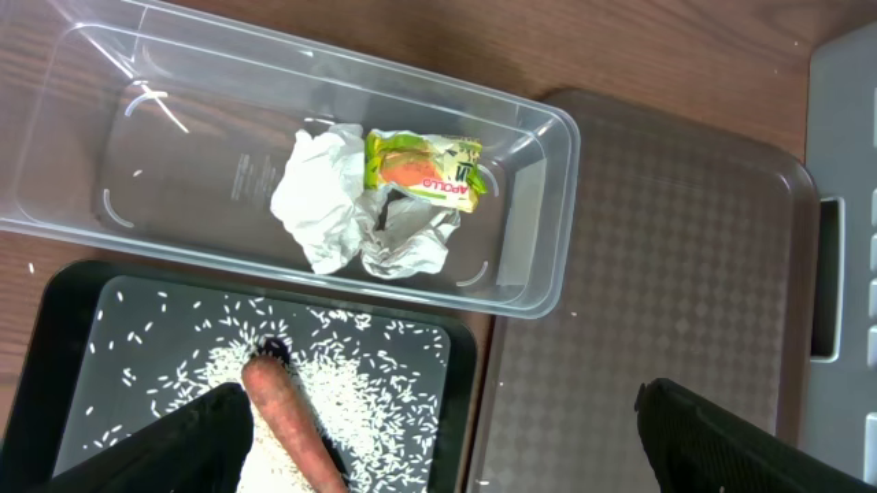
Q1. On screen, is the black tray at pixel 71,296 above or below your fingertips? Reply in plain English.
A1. The black tray at pixel 71,296 appears above the fingertips in the image.

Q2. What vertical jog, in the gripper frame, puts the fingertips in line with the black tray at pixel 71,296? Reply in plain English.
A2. Shift 83 mm down.

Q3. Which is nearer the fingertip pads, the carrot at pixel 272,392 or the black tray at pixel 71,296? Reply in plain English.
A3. The carrot is closer.

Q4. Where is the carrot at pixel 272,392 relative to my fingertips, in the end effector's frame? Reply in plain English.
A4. It's 111 mm left, 142 mm down and 149 mm forward in the gripper's frame.

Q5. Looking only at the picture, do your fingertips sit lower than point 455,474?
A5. No.

